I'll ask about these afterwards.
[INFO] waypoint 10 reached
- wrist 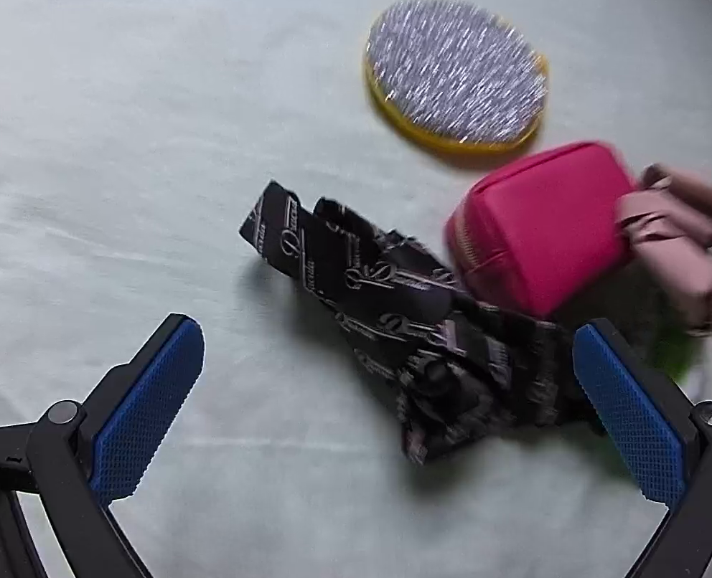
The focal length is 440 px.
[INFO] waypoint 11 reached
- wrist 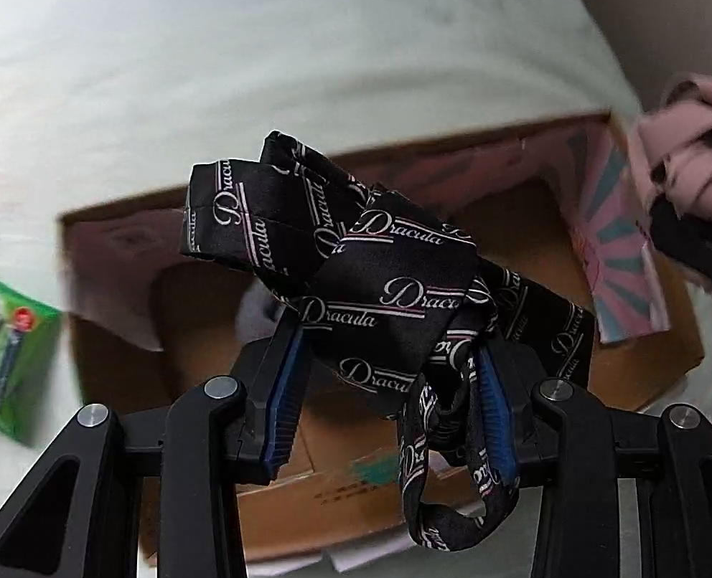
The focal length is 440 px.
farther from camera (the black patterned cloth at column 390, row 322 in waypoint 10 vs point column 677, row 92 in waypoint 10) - point column 677, row 92 in waypoint 10
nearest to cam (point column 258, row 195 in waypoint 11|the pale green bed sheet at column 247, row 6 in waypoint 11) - point column 258, row 195 in waypoint 11
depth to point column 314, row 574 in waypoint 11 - 25 centimetres
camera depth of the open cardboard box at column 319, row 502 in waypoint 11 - 20 centimetres
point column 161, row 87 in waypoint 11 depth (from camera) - 28 centimetres
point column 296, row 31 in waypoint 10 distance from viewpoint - 20 centimetres
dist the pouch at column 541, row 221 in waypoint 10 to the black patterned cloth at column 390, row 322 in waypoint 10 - 7 centimetres
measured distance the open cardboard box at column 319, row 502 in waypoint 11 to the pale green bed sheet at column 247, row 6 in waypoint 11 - 35 centimetres
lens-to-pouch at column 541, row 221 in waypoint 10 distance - 16 centimetres
